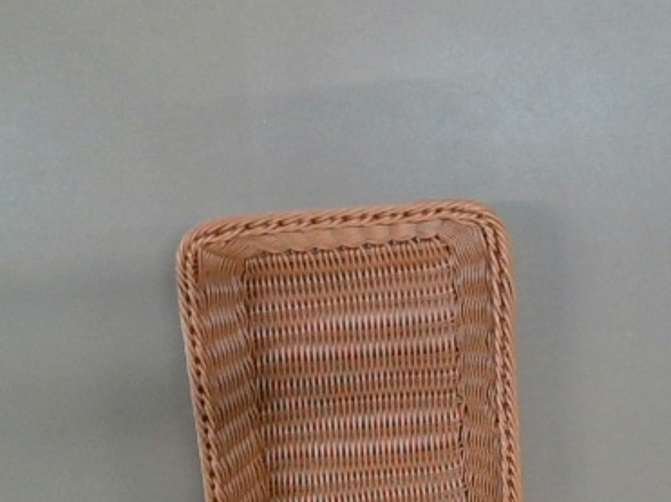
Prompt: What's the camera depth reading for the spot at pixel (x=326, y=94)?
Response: 561 mm

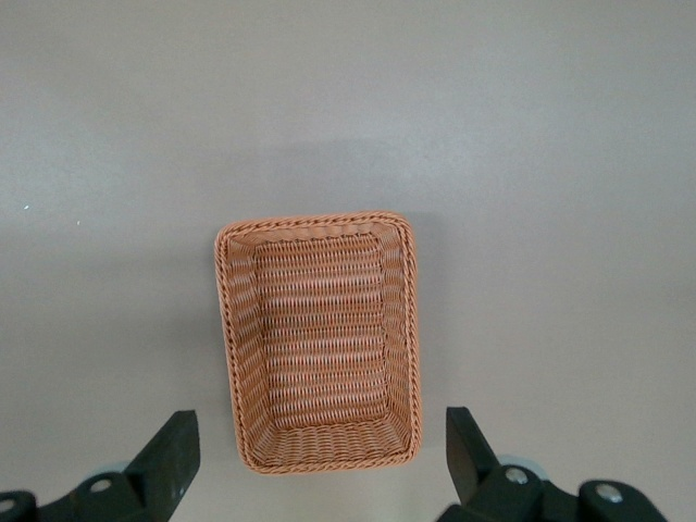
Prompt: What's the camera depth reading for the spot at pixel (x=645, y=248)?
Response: 575 mm

